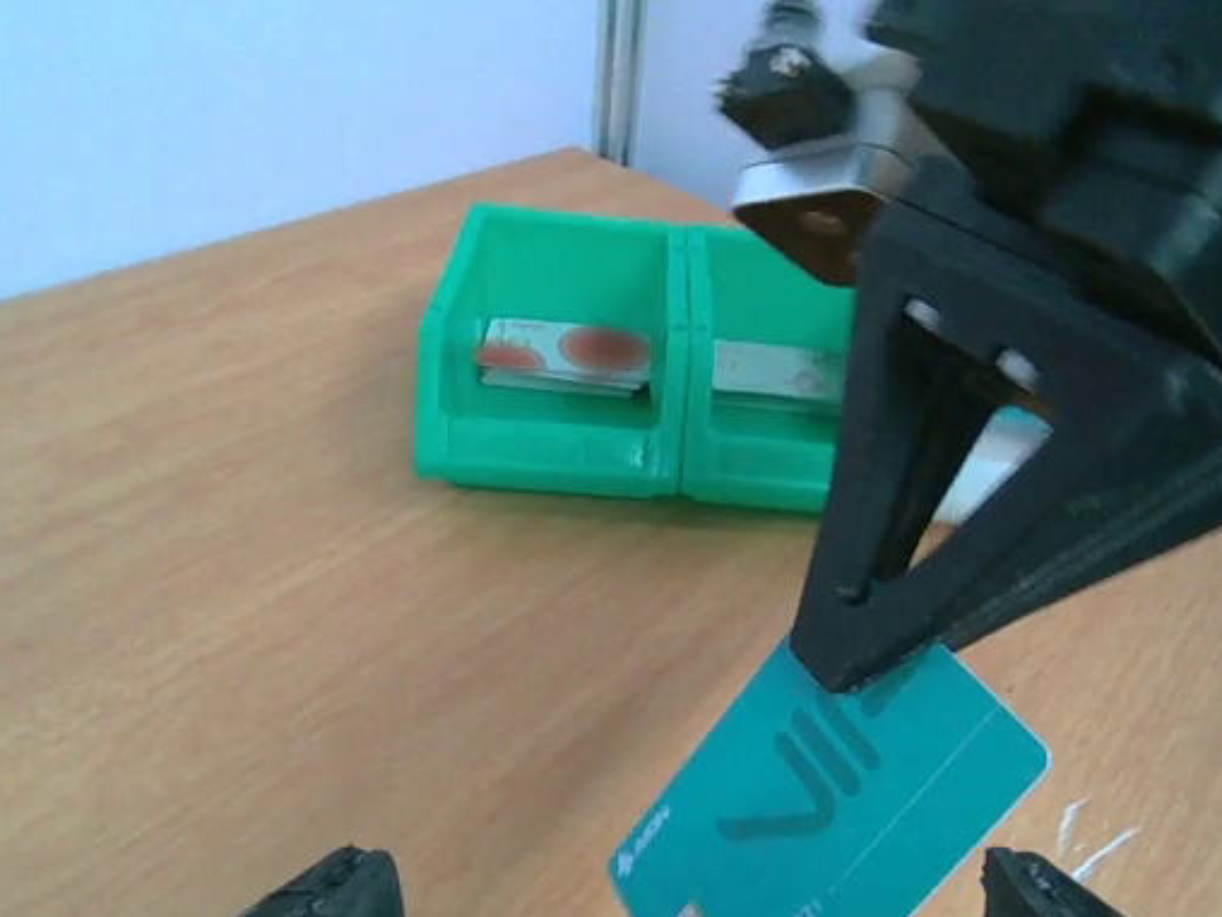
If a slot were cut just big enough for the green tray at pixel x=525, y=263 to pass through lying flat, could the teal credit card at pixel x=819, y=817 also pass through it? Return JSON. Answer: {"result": "yes"}
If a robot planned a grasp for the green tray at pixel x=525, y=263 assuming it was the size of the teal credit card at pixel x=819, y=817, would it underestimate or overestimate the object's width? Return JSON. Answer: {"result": "underestimate"}
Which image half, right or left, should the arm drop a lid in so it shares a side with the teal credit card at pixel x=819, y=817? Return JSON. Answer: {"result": "right"}
